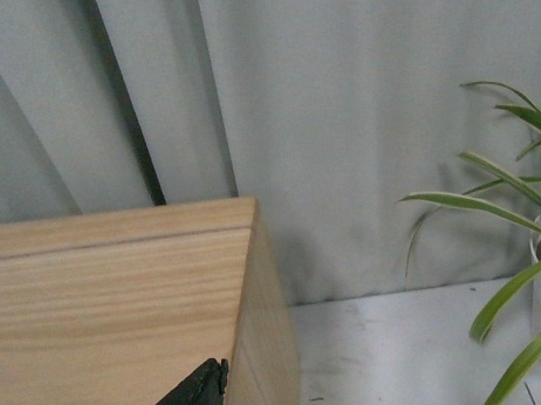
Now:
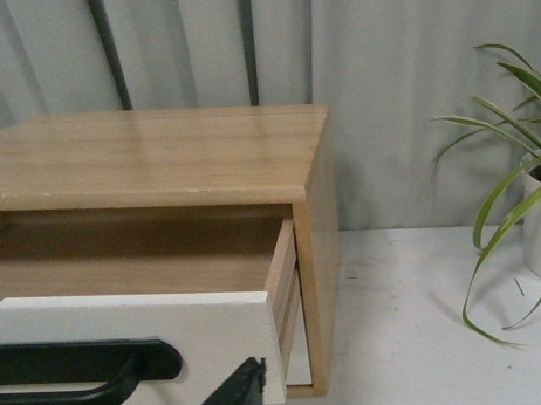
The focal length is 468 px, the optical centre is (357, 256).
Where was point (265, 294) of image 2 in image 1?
out of view
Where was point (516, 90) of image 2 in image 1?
[521, 134]
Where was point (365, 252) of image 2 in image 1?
[332, 346]
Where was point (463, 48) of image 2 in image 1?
[445, 87]
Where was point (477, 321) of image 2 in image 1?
out of view
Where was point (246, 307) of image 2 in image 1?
out of view
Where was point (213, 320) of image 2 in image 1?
out of view
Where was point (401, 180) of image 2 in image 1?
[370, 251]
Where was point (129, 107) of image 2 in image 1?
out of view
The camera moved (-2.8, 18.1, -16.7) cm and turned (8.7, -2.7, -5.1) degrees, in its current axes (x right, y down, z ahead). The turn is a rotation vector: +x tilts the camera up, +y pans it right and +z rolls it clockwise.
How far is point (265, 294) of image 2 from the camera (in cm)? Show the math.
Match in image 1: out of view, so can't triangulate
Estimated depth ≈ 23.6 cm
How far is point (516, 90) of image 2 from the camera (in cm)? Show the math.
Match in image 1: (521, 134)
Lens distortion: small
Without the rotation = (521, 134) rotated by (-8.7, 2.7, 5.1) degrees = (549, 222)
Shift in y = 222 - 90 = 132 px
Pixels from centre = 222 - 256 = -34 px
Depth = (focal length * move down - pixels from centre * move ahead) / shift = (468 * 18.1 - (-34) * (-16.7)) / 132 = (8470.8 - 567.8) / 132 = 7903 / 132 = 59.9 cm
